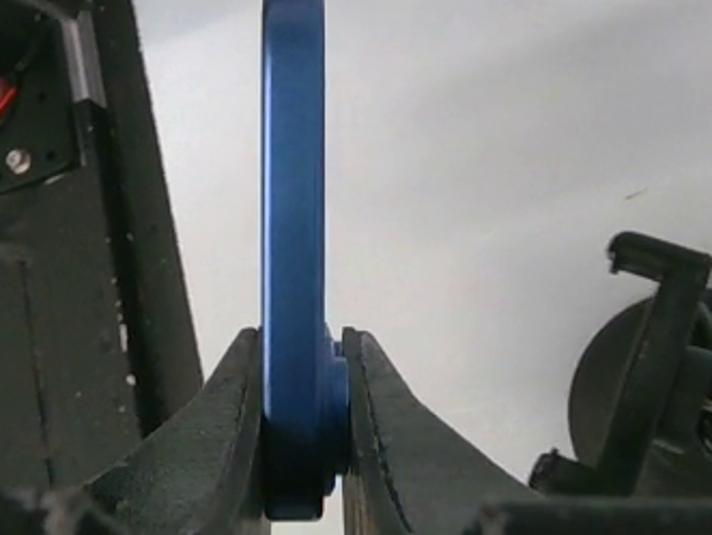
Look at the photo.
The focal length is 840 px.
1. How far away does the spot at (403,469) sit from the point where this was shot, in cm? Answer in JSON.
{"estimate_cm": 8.5}
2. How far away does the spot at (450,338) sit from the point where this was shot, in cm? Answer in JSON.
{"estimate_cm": 41.0}
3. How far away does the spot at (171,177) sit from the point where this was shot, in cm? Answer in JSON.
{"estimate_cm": 47.5}
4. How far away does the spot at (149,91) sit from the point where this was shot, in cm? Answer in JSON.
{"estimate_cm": 49.5}
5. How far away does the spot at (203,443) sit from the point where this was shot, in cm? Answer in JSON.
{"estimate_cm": 9.1}
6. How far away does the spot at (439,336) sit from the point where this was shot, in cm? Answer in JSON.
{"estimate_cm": 41.2}
